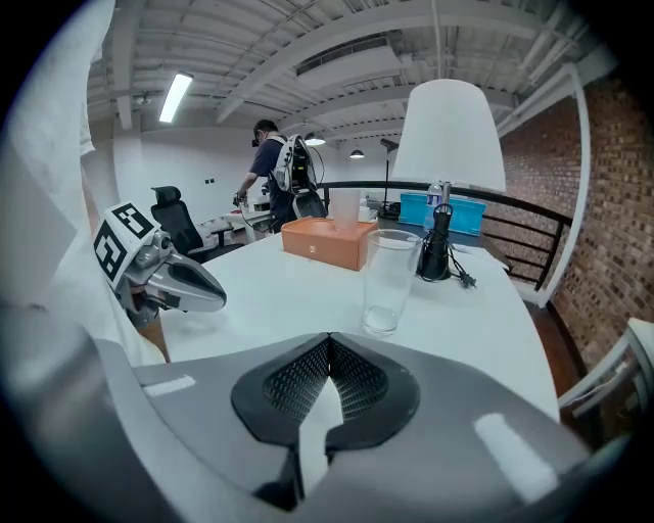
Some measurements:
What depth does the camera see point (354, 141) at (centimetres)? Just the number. 467.2
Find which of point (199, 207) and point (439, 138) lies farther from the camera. point (199, 207)
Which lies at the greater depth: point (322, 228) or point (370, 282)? point (322, 228)
